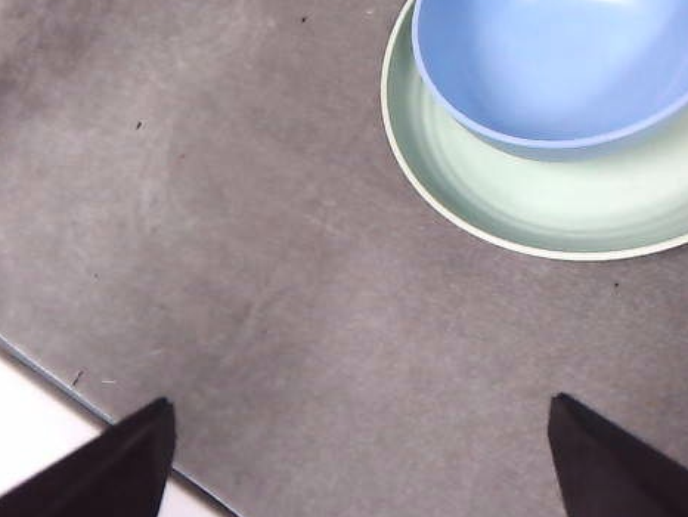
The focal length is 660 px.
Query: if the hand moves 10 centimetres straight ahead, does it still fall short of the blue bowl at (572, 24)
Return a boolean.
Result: True
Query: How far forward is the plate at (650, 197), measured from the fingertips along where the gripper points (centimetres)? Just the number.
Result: 18.8
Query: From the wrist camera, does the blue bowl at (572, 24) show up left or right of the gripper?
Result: right
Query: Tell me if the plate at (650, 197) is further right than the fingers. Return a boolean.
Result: True
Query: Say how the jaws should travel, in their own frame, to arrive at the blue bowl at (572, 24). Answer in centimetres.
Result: right 10.8, then up 6.0, then forward 26.1
